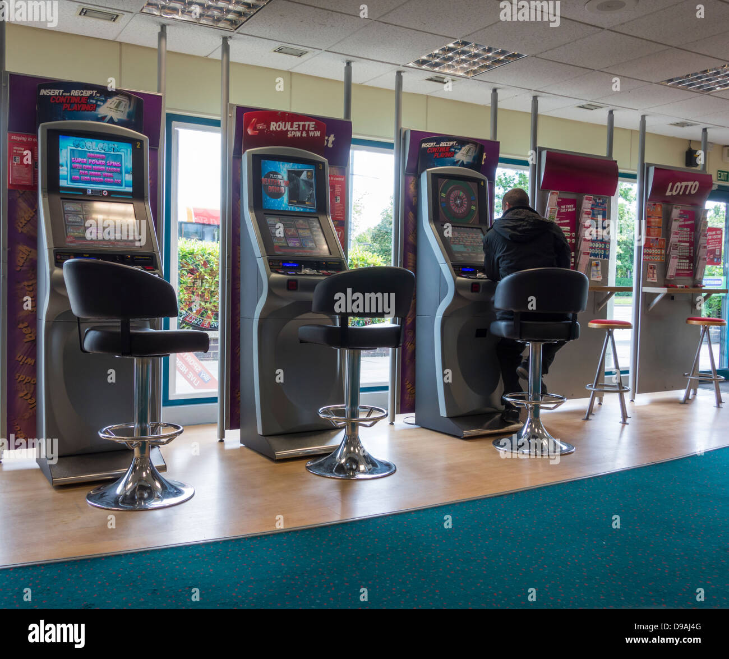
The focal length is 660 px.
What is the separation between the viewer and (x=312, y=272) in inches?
155

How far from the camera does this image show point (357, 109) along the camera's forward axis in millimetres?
5645

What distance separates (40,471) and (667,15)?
4635 millimetres

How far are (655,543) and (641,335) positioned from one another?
3.96m

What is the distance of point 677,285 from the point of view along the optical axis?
652cm

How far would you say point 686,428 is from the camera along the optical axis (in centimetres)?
509

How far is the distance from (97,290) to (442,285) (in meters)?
2.55

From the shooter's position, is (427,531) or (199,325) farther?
(199,325)

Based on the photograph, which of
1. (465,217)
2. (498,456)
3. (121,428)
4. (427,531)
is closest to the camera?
(427,531)

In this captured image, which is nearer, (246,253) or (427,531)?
(427,531)

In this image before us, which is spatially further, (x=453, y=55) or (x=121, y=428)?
(x=453, y=55)

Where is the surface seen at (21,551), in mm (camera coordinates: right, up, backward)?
(-1315, -848, -2518)

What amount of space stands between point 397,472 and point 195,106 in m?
3.15

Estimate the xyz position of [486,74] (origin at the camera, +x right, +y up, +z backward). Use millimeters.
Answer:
(985, 2056, -5309)

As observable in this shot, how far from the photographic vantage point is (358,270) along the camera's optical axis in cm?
335

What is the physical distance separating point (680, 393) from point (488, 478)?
419cm

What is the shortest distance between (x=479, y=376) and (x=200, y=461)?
2.05 m

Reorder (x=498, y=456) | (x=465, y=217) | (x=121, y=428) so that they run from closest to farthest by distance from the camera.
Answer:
(x=121, y=428) < (x=498, y=456) < (x=465, y=217)

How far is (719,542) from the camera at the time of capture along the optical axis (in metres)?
2.70

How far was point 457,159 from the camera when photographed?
16.6 feet

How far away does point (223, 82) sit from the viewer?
445 cm

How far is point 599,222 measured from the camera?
5.91 meters

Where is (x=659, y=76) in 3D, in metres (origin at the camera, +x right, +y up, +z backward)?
(2.39, 2.05, -5.32)
